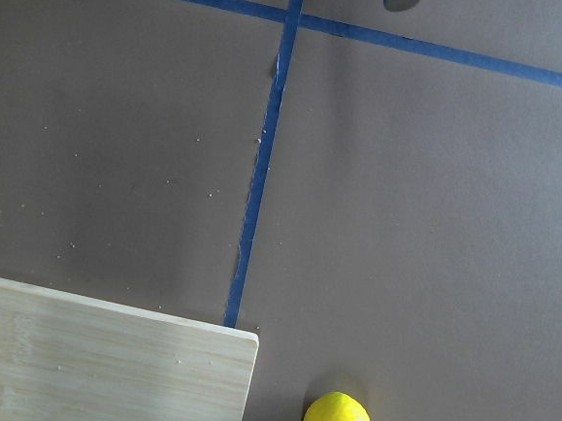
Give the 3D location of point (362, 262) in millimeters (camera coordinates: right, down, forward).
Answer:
(65, 42, 360)

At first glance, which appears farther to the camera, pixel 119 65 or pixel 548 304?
pixel 548 304

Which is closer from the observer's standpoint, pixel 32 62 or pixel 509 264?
pixel 32 62

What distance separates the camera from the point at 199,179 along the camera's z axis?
350mm

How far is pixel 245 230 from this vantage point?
0.354 m

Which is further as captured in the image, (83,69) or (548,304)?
(548,304)

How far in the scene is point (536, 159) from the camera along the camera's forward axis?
0.362 m

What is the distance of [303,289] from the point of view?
0.358 metres

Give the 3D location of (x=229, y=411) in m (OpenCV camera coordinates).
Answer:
(-0.040, 0.157, 0.350)

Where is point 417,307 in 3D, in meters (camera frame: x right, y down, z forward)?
(0.111, 0.079, 0.364)

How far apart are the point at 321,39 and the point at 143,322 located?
0.256 meters

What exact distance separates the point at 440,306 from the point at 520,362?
8.5 cm

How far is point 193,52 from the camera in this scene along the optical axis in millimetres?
344

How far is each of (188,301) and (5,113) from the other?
199mm

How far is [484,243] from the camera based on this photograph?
0.364 m

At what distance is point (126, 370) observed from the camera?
1.118ft

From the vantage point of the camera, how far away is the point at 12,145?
0.342 metres

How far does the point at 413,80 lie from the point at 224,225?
0.188 metres

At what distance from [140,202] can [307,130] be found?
141 millimetres

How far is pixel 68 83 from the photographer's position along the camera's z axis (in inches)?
13.42

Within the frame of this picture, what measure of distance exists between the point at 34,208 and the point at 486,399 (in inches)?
15.50
